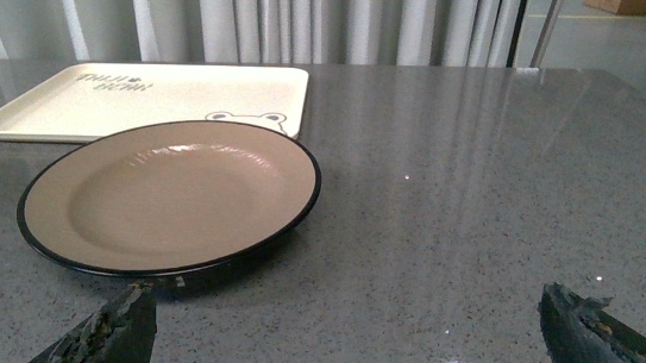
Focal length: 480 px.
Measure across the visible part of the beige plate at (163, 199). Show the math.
Real span: about 21.5 cm
Opposite edges: (18, 217), (319, 180)
Span in pixels = sqrt((319 - 18)^2 + (217 - 180)^2) = 303 px
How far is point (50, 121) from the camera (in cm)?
58.7
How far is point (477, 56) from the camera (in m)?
0.797
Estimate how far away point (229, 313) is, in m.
0.311
